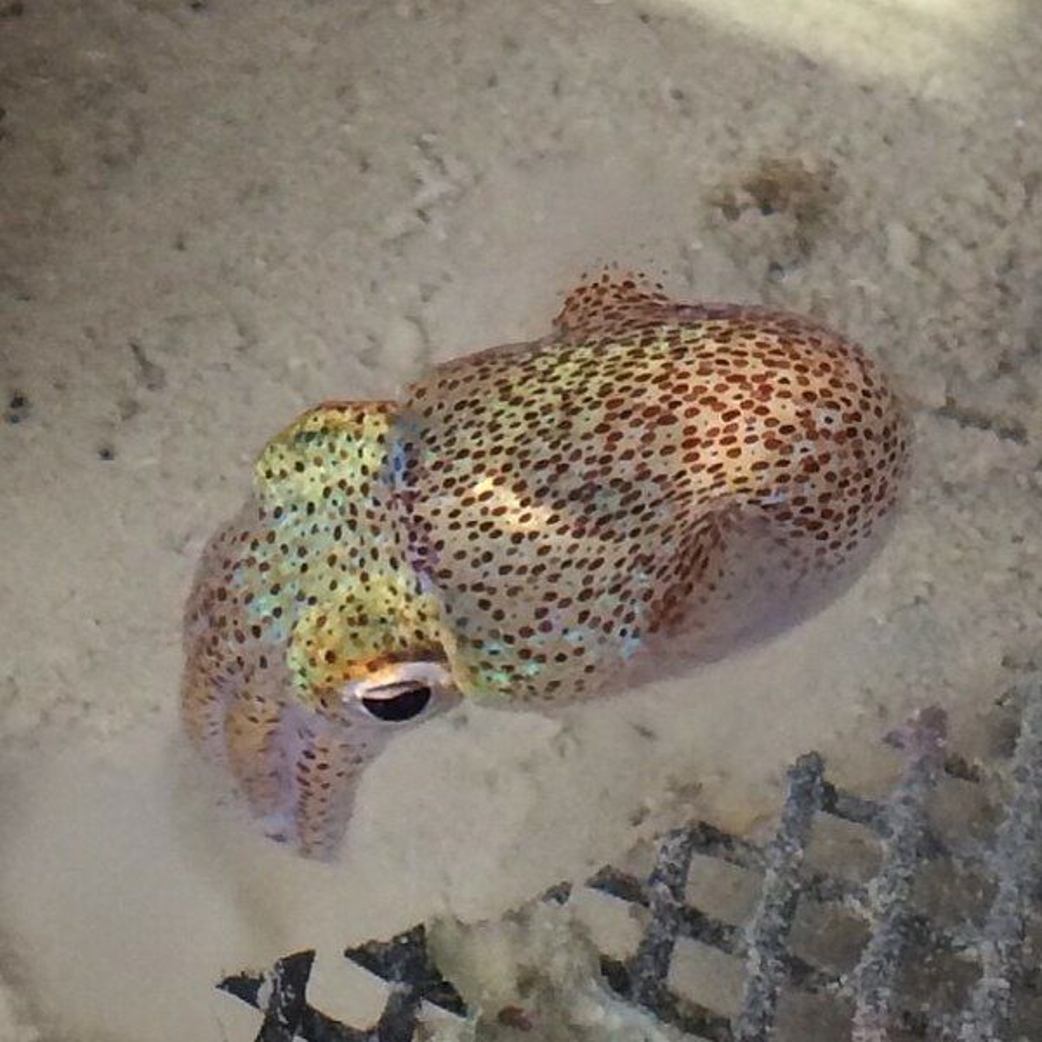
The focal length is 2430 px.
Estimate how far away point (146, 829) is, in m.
0.174
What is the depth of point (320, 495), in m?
0.133
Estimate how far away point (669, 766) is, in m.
0.175
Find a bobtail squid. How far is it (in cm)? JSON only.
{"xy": [532, 535], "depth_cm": 13.0}
